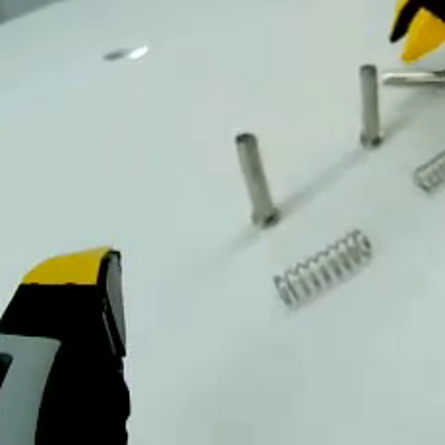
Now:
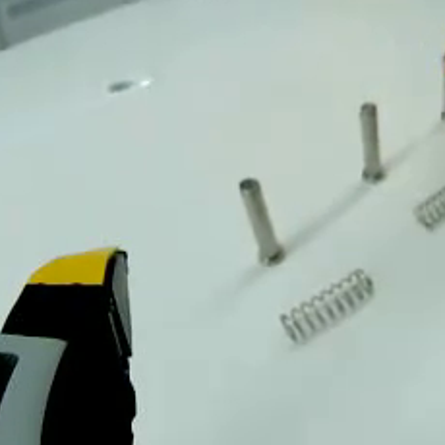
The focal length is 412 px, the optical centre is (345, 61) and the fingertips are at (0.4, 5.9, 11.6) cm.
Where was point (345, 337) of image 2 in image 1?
[342, 302]
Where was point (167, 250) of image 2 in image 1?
[159, 214]
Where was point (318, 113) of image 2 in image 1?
[311, 79]
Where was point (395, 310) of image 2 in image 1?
[393, 275]
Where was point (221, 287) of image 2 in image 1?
[215, 250]
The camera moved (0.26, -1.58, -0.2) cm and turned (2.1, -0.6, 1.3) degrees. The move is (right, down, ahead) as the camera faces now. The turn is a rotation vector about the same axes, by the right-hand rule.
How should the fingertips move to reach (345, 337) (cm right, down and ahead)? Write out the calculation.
Same point in image 1: (342, 302)
Lens distortion: too large to triangulate
Estimated depth ~ 16.8 cm
Right of the camera ~ 0.0 cm
Down from the camera ~ 13.5 cm
From the fingertips = (right, down, depth) - fingertips = (0.0, 13.5, 16.8) - (0.4, 5.9, 11.6) = (-0.4, 7.6, 5.2) cm
Between the fingers? no
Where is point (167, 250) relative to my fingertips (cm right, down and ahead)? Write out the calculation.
Same point in image 1: (159, 214)
Lens distortion: too large to triangulate
Estimated depth ~ 22.5 cm
Right of the camera ~ -11.3 cm
Down from the camera ~ 12.1 cm
From the fingertips = (right, down, depth) - fingertips = (-11.3, 12.1, 22.5) - (0.4, 5.9, 11.6) = (-11.7, 6.2, 10.9) cm
Between the fingers? no
